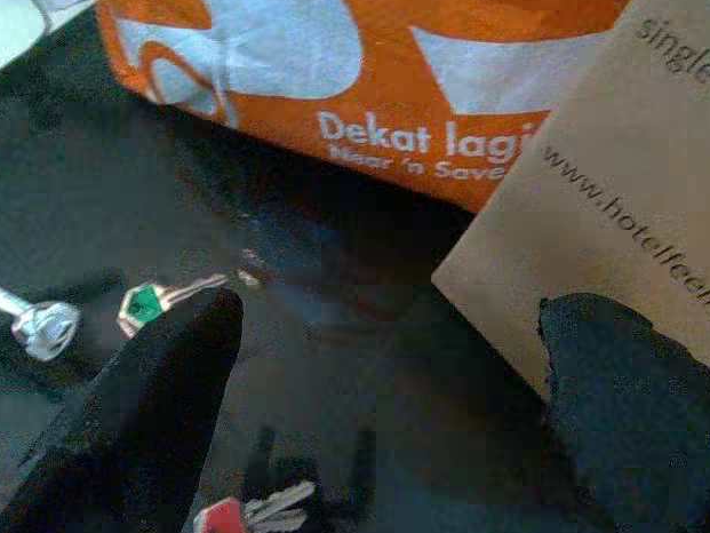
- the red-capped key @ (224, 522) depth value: 8 inches
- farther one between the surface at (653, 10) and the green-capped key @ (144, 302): the green-capped key @ (144, 302)
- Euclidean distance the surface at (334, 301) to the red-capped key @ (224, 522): 4 inches
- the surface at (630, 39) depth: 4 inches
